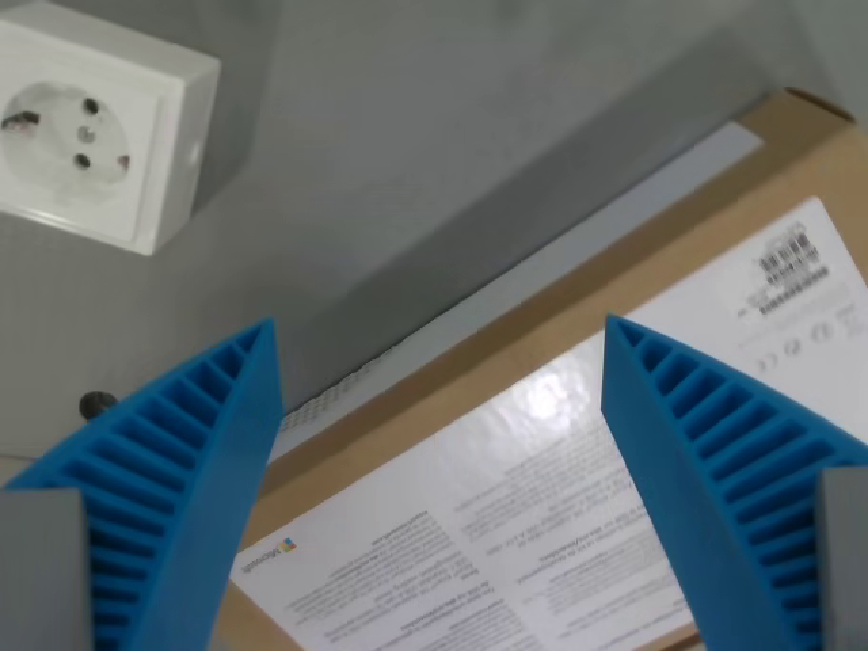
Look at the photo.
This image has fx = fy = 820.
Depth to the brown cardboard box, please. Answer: 0.247 m
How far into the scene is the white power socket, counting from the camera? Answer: 0.268 m
